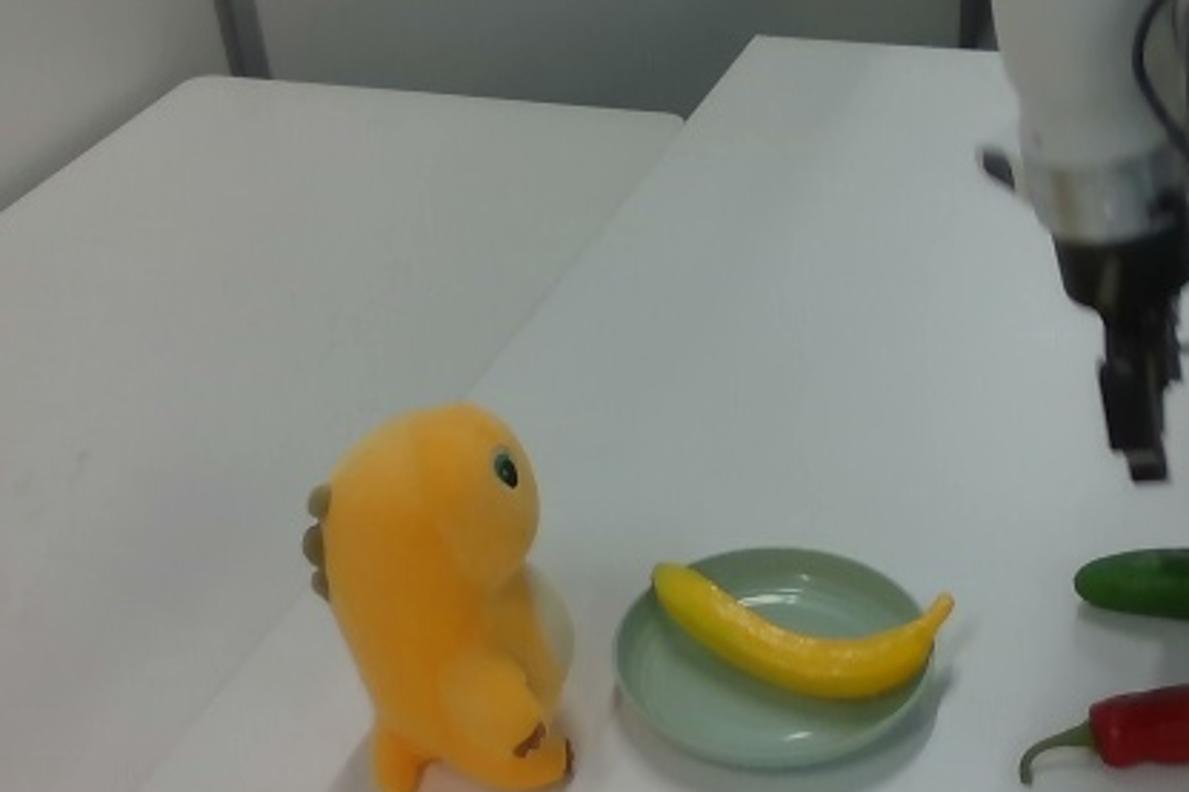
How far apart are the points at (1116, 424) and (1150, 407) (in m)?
0.022
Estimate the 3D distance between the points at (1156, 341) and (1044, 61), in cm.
19.6
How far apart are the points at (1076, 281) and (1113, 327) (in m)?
0.033
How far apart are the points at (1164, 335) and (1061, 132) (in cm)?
15.2
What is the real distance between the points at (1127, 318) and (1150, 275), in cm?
2.9
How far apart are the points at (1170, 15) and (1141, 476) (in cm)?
26.8
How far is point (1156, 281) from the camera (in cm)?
93.5
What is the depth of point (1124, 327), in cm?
95.5
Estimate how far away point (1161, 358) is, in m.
0.974
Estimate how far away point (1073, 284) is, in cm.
95.8
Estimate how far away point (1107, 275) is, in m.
0.936
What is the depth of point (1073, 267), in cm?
94.9
